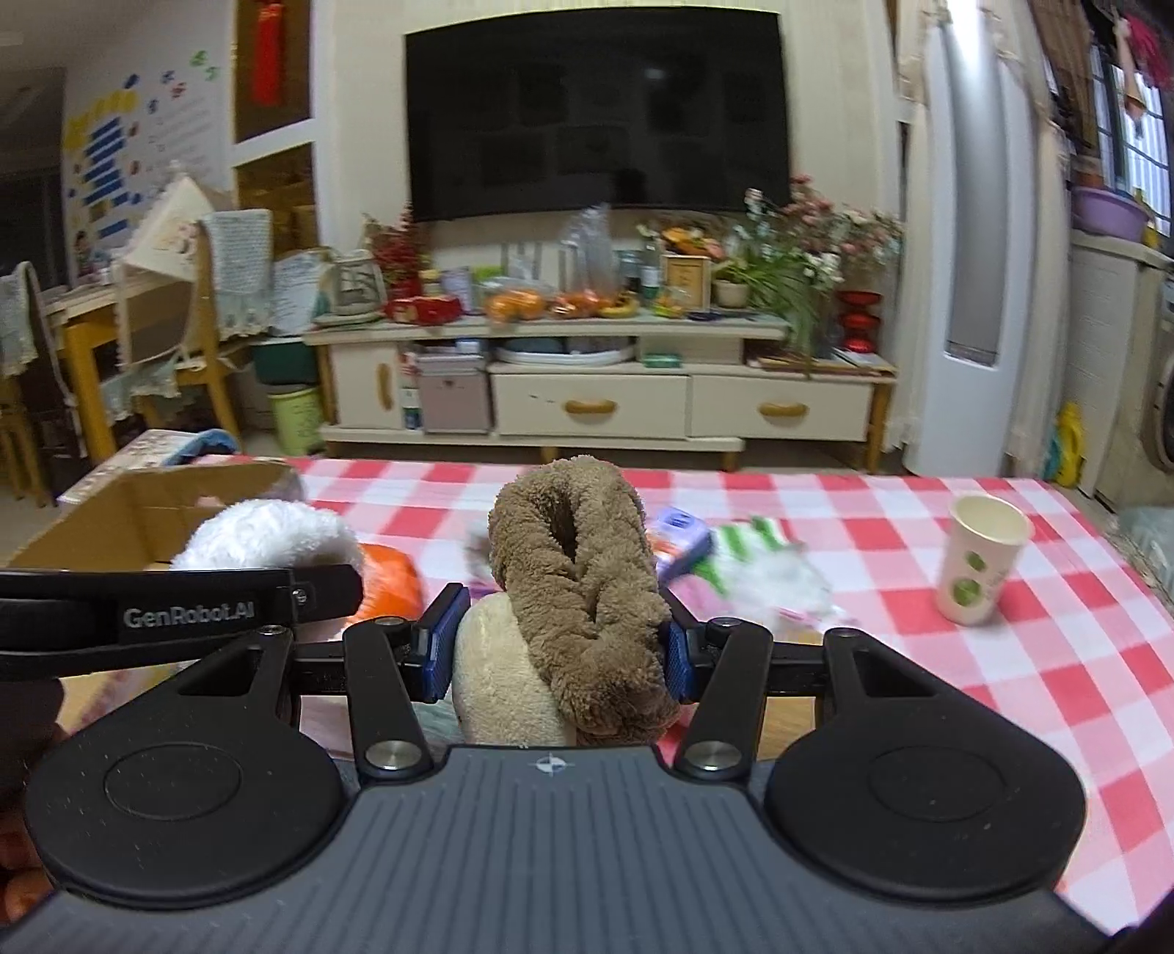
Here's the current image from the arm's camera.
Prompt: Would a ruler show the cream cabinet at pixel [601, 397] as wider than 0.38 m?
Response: No

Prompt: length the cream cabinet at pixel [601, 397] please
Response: 0.52 m

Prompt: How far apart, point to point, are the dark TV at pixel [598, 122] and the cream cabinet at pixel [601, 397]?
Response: 0.81 m

